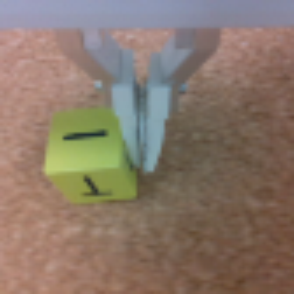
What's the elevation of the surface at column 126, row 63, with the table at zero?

Approximately 1.6 centimetres

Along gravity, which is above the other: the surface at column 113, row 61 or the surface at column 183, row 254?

The surface at column 113, row 61

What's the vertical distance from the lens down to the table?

Approximately 16.6 centimetres

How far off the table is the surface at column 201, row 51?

Approximately 3.2 centimetres

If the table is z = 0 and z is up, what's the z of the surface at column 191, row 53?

Approximately 3.1 centimetres

